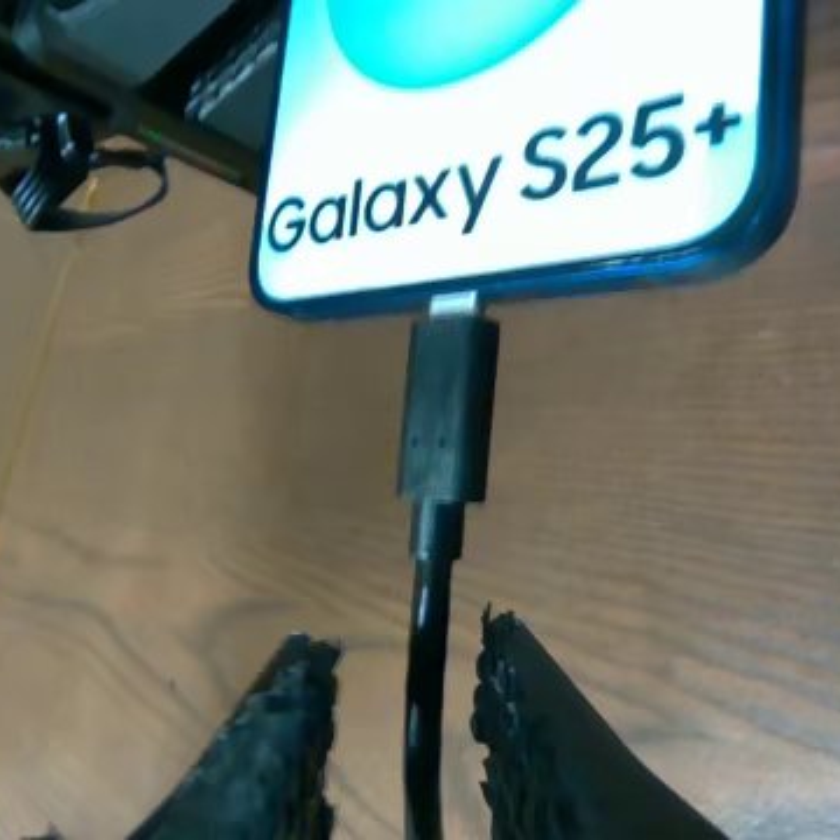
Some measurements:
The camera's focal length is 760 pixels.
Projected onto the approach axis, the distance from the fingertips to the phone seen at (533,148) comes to 18 mm.
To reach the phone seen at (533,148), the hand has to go right.
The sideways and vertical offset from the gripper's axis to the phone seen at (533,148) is 18 mm right and 63 mm up.
